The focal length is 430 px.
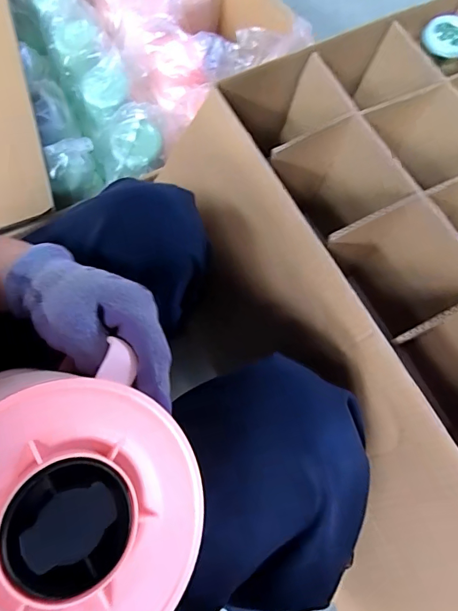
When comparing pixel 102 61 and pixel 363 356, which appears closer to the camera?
pixel 363 356

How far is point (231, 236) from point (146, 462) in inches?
11.98

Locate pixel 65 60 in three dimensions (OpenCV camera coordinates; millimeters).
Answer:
(-253, -374, 610)

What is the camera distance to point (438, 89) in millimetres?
512

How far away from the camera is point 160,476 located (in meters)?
0.21

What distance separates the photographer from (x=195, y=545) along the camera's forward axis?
215mm

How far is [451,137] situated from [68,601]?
1.860ft

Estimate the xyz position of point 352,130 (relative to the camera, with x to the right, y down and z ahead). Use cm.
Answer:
(13.1, -19.6, 49.5)

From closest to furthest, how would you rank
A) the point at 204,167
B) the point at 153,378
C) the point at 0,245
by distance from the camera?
the point at 153,378 → the point at 0,245 → the point at 204,167

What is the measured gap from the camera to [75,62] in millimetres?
616

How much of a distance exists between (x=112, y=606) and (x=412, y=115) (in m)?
0.57

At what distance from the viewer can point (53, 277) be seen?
26.9 cm

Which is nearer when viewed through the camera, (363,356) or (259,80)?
(363,356)

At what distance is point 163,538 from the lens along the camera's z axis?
0.21 m

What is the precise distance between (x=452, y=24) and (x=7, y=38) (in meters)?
0.67

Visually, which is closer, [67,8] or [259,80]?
[259,80]

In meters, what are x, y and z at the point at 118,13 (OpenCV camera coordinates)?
(-0.181, -0.467, 0.649)

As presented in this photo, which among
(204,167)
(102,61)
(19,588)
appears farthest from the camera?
(102,61)

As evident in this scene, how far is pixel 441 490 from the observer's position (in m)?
0.39

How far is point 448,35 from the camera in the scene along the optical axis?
54.1cm

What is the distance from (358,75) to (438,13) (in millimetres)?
101

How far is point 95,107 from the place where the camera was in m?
0.62

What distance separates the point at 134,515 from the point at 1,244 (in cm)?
21.7
